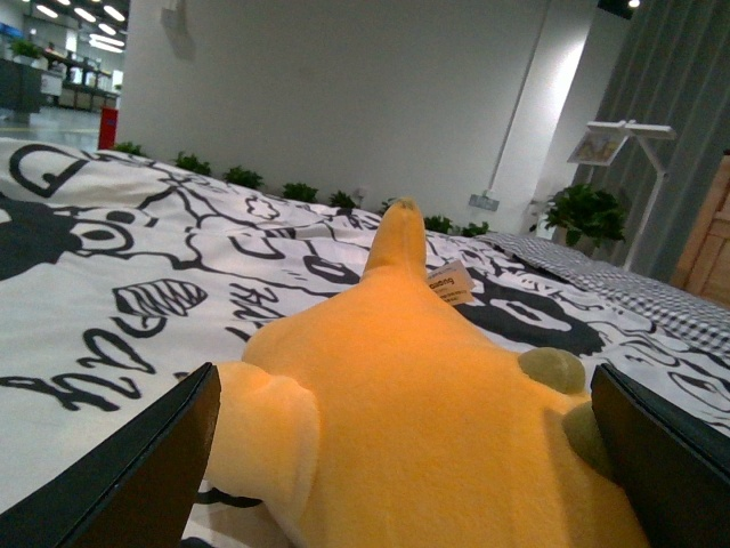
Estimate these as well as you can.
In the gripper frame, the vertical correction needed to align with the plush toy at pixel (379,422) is 3.1 centimeters down.
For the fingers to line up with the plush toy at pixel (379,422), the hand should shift 0.4 centimeters to the left.
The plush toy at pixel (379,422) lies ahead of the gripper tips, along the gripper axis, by 1.6 centimeters.
